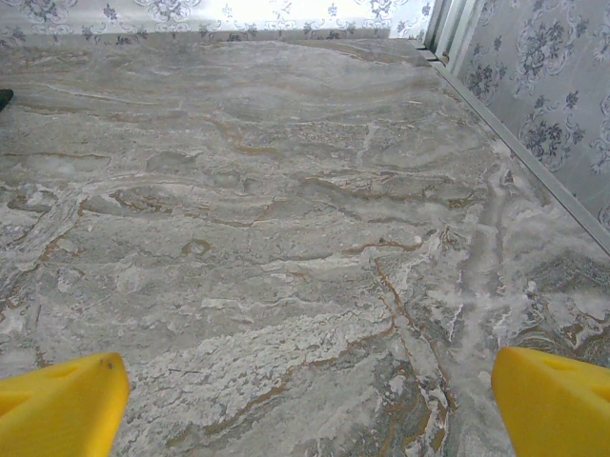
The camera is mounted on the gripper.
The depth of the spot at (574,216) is 24 centimeters.
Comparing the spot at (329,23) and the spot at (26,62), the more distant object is the spot at (329,23).
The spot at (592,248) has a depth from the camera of 22 centimeters.
